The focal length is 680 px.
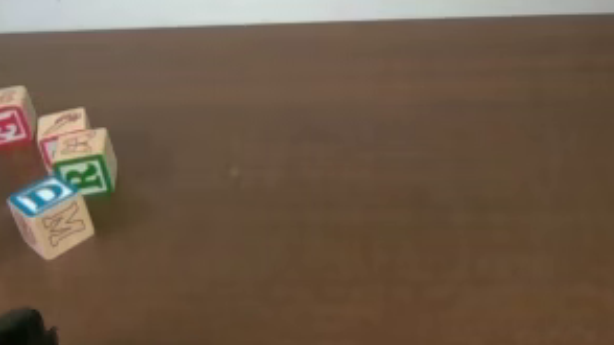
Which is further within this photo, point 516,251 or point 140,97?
point 140,97

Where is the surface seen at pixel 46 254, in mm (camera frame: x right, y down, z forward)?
(-141, 43, 393)

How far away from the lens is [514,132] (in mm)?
445

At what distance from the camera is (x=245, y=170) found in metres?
0.447

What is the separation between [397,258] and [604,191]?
13.2cm

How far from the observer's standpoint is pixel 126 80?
574 mm

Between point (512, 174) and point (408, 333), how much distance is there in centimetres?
13.9

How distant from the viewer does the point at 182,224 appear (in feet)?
1.337

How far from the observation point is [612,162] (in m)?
0.407

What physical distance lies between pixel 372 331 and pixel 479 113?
0.677 ft

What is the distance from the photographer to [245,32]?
24.79 inches

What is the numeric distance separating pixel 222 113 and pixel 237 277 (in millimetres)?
175

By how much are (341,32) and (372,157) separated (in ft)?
0.670

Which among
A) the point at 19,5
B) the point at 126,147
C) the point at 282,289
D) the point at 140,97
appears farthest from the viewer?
the point at 19,5

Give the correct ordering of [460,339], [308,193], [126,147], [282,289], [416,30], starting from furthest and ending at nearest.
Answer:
[416,30]
[126,147]
[308,193]
[282,289]
[460,339]

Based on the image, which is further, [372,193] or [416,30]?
[416,30]

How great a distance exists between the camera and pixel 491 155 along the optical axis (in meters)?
0.428

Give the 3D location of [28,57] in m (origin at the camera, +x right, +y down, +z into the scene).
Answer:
(-0.251, -0.106, 0.632)

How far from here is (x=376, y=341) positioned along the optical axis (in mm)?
320

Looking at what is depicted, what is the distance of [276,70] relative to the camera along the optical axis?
1.839ft

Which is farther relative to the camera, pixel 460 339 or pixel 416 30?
pixel 416 30

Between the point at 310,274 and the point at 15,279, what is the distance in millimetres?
159

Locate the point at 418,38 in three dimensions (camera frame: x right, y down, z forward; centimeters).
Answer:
(9.9, -11.8, 58.3)
